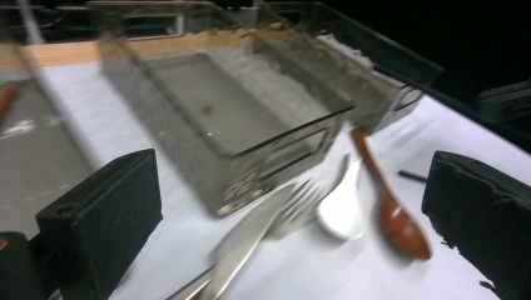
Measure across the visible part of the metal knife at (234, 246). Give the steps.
Real span ~ 2.1 cm
Endpoints: (226, 238), (247, 257)
Apparent span = sqrt((247 - 226)**2 + (257 - 238)**2) = 28 px
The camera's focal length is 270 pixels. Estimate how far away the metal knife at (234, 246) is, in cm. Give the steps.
Depth = focal length * real span / apparent span = 270 * 2.1 / 28 = 20.2 cm
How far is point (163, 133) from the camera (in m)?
0.239
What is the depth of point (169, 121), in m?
0.216
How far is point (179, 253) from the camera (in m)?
0.195
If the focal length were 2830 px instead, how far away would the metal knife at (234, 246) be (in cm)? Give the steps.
Depth = focal length * real span / apparent span = 2830 * 2.1 / 28 = 212.2 cm
